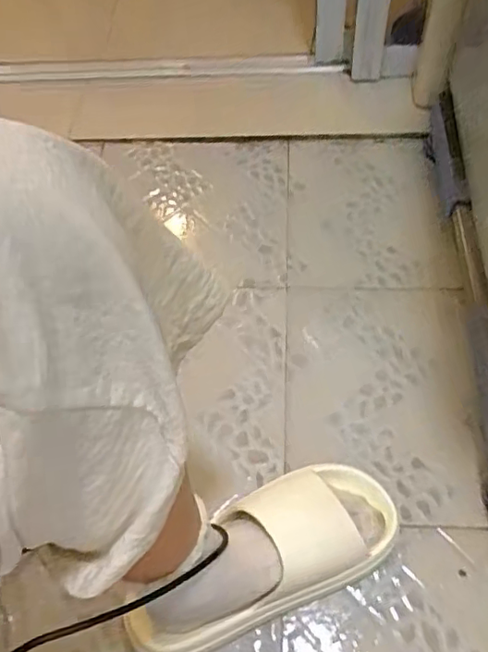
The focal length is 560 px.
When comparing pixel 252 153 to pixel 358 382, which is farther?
pixel 252 153

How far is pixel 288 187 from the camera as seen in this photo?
31.34 inches

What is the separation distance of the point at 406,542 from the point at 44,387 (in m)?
0.461

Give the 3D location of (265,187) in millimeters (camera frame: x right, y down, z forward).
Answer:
(31, -196, 791)

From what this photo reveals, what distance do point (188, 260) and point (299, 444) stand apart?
0.386 meters

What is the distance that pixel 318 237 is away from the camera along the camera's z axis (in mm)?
762

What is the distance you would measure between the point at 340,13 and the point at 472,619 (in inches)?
32.33

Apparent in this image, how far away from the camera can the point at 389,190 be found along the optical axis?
0.776m

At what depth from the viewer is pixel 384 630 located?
1.678 ft

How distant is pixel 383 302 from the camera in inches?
27.43

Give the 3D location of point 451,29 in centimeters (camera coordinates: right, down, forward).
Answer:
(28.6, -40.9, 77.0)

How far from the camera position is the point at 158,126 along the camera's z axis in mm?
1130

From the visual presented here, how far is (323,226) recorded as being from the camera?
0.770 m

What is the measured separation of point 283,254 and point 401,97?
0.389m

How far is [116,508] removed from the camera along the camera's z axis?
28.2 cm

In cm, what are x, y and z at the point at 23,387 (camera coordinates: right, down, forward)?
(-7.1, 2.0, 18.1)

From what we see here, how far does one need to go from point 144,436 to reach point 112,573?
0.249 feet

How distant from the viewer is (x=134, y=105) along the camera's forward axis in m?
1.091

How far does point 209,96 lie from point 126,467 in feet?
3.052

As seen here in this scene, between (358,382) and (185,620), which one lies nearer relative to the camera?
(185,620)

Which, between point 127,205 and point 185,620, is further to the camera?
point 185,620

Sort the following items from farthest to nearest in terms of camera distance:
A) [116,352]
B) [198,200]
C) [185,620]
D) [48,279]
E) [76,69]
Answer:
[76,69], [198,200], [185,620], [116,352], [48,279]

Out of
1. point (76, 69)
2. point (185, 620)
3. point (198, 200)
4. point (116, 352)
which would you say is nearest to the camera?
point (116, 352)
